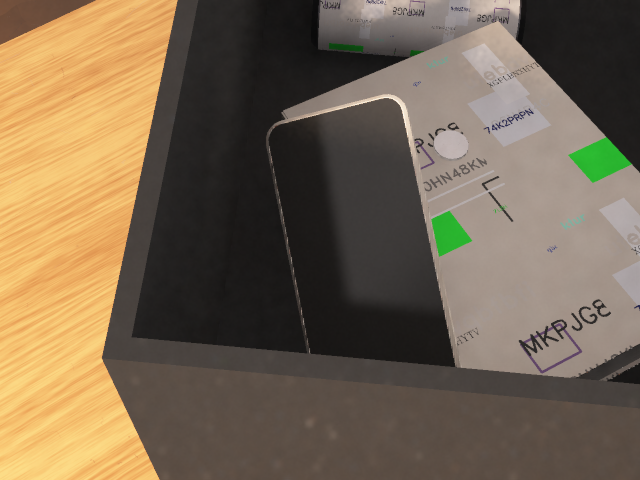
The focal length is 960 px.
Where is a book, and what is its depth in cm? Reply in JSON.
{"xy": [520, 209], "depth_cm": 49.7}
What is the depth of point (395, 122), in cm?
45.0
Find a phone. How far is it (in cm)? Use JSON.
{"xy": [361, 234], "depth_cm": 45.3}
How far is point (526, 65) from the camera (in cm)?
55.4
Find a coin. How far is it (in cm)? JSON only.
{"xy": [450, 145], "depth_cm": 51.9}
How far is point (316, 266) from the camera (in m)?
0.458
